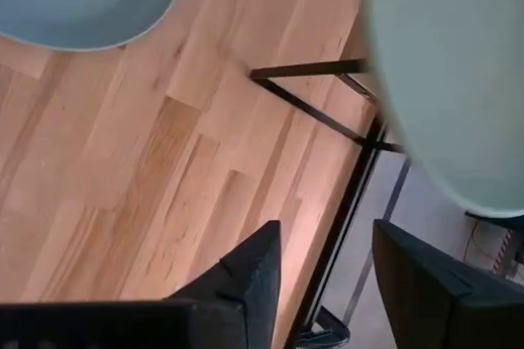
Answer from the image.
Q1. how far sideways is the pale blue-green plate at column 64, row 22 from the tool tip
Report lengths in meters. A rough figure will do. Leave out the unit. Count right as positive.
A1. -0.19

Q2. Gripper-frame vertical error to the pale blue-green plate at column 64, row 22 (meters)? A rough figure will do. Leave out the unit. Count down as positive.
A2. -0.08

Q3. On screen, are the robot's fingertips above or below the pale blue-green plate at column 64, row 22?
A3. below

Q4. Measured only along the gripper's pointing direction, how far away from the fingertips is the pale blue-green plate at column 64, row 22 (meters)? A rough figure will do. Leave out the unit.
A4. 0.18

